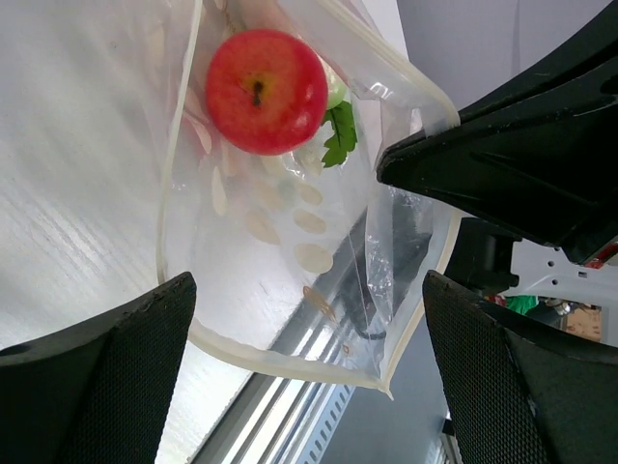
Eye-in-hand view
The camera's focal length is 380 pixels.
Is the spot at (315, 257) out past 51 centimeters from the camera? No
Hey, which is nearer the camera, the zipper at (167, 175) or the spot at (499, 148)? That would be the spot at (499, 148).
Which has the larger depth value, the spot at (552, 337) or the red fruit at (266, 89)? the red fruit at (266, 89)
